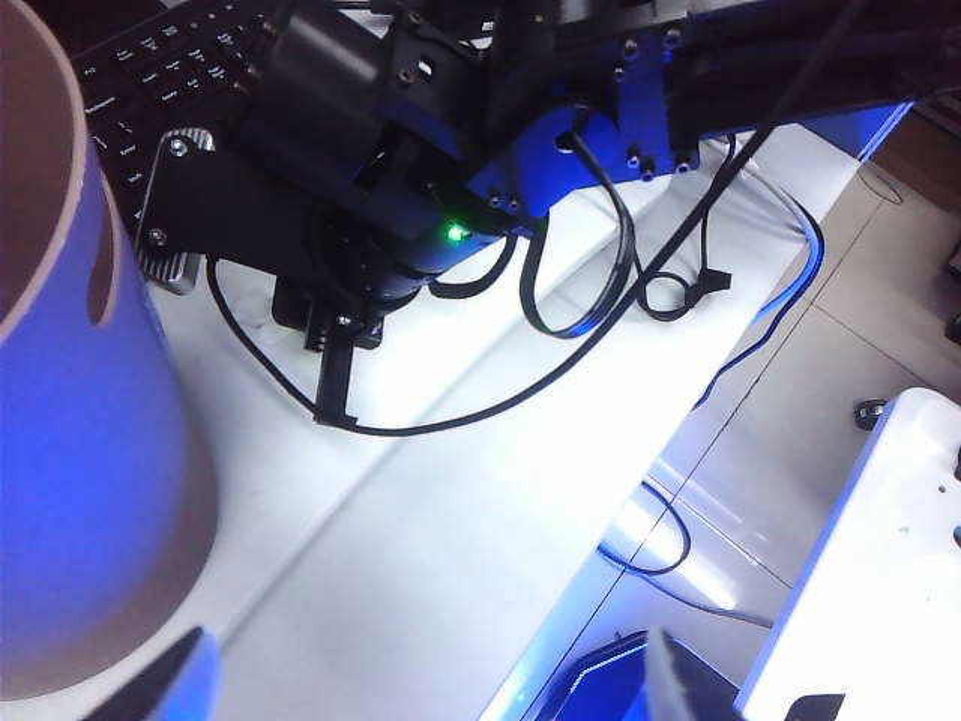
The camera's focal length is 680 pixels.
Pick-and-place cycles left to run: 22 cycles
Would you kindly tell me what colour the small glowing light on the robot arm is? The small glowing light is green.
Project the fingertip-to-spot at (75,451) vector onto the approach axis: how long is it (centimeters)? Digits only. 8.1
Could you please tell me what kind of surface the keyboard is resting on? A white tabletop.
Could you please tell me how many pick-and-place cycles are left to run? There are 22 cycles left to run.
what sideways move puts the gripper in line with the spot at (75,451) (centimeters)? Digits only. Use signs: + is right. -10.2
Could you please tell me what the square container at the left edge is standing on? It's round, not square, and stands on the table.
